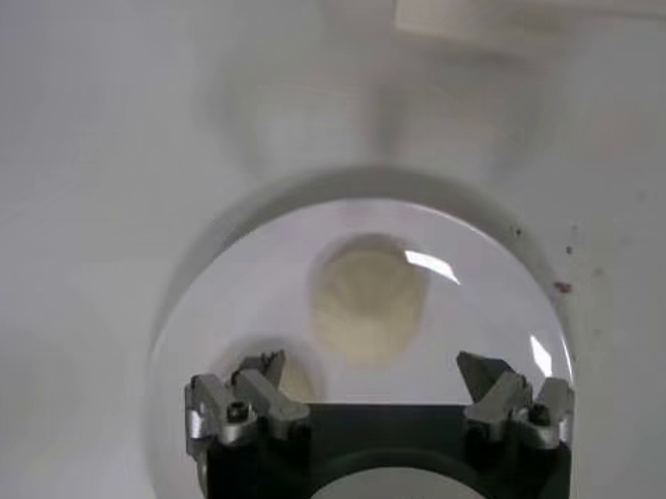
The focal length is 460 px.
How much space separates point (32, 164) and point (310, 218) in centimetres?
19.9

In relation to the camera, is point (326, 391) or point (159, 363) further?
point (326, 391)

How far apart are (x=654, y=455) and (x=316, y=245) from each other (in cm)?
33.6

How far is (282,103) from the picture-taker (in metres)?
0.331

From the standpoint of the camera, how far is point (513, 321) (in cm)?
33.8

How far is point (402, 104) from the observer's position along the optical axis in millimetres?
336

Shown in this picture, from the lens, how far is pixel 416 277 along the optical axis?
1.103ft

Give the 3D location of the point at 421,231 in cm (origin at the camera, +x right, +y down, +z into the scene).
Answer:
(6.4, -1.3, 32.2)

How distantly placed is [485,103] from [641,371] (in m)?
0.254

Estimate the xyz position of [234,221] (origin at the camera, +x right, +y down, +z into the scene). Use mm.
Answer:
(-71, -20, 335)

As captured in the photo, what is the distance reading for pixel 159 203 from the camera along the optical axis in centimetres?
33.1

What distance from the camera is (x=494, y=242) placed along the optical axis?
0.321 metres

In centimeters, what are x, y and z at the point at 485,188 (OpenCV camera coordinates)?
(11.7, -4.7, 34.3)

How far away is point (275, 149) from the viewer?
0.333 m

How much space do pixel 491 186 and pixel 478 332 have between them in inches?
4.42

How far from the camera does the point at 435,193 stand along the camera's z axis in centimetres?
34.2

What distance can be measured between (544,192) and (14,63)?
39.3 cm

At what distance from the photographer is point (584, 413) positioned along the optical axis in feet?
1.186

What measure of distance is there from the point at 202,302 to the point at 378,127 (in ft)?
0.583
